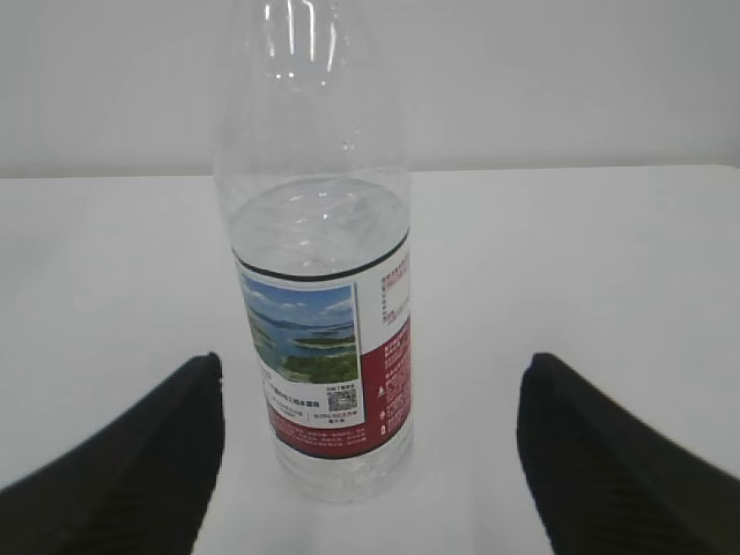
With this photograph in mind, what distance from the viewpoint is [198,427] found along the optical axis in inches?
3.98

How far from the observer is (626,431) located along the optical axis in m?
0.085

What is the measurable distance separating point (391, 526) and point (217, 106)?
1.198ft

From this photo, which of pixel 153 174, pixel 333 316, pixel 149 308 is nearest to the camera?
pixel 333 316

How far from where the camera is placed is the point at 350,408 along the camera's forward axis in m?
0.209

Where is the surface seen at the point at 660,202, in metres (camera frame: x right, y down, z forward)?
(0.217, -0.040, 0.431)

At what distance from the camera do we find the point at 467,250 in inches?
15.47

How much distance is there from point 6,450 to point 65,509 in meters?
0.258

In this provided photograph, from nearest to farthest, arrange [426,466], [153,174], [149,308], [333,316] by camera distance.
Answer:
[333,316]
[426,466]
[149,308]
[153,174]

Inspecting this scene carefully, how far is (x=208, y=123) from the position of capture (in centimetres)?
48.6

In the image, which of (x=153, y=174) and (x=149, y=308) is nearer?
(x=149, y=308)

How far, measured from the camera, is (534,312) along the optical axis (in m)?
0.338

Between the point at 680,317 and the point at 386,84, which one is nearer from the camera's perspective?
the point at 680,317

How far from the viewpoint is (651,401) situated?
28.1 cm

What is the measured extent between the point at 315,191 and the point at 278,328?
0.051 metres

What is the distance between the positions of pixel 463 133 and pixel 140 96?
0.889ft

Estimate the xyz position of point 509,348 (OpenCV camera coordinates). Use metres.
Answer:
(0.076, 0.051, 0.315)

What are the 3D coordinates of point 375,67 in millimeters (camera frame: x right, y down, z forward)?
(2, -150, 452)

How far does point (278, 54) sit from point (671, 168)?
1.094 feet

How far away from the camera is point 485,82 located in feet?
1.496

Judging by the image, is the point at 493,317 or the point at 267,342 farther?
the point at 493,317

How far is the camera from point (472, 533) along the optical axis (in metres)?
0.231

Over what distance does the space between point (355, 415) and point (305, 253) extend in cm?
7.3
